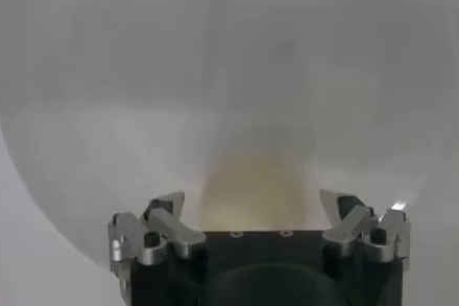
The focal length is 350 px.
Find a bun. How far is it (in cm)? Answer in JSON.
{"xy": [256, 191], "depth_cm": 25.5}
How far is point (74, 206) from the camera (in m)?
0.236
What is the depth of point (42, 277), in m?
0.245
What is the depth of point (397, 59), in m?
0.247
